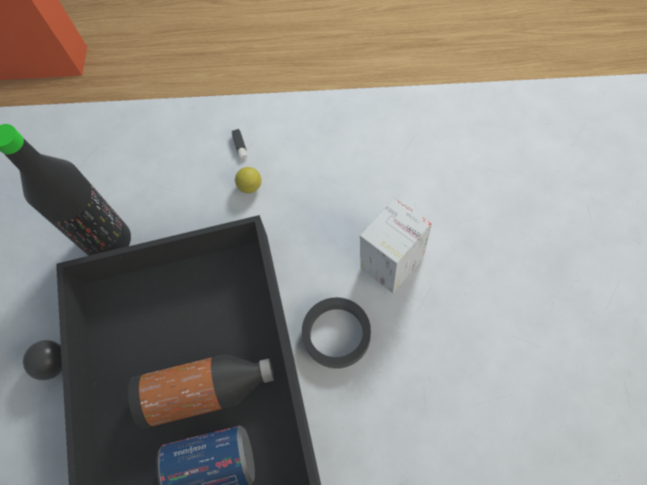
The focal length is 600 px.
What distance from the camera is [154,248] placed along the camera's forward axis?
2.856 feet

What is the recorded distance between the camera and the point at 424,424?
0.81 m

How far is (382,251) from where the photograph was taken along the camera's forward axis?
0.78m

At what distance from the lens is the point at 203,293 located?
90.5 centimetres

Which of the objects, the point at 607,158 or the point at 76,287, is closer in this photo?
the point at 76,287

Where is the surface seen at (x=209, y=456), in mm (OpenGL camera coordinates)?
(-141, -265, -742)

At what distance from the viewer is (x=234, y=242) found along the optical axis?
3.003 feet

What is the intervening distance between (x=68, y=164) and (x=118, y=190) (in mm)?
211

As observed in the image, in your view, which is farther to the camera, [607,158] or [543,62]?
[543,62]

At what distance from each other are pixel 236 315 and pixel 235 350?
52 mm

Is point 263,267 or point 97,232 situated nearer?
point 97,232

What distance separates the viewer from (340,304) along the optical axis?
86.3 centimetres

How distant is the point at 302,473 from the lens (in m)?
0.80

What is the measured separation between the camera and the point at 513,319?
0.86m

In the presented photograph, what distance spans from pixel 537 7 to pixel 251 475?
6.917ft

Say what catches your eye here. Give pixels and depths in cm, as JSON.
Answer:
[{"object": "can", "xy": [208, 460], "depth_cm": 74.0}, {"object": "ball", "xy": [43, 360], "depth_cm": 82.8}, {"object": "box", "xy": [394, 244], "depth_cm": 78.5}, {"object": "bottle", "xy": [193, 389], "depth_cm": 78.1}]

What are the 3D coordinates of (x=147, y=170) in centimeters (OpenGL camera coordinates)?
(-29.3, 11.9, -100.0)

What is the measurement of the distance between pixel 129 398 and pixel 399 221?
0.42 m
